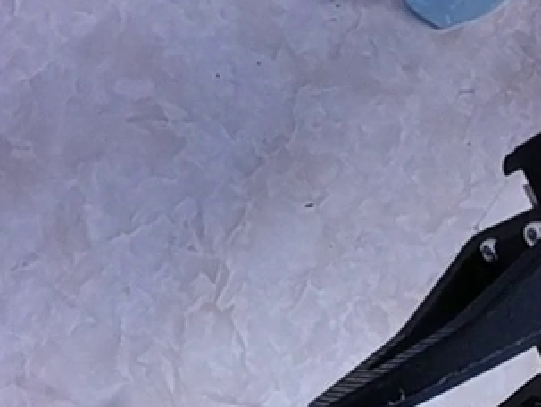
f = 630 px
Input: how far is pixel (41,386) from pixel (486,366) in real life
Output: 0.289 meters
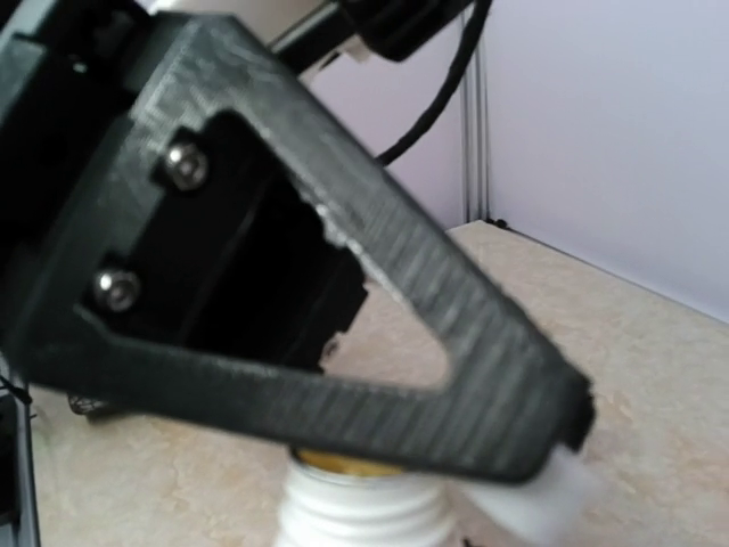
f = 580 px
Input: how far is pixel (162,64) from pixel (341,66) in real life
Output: 0.753 meters
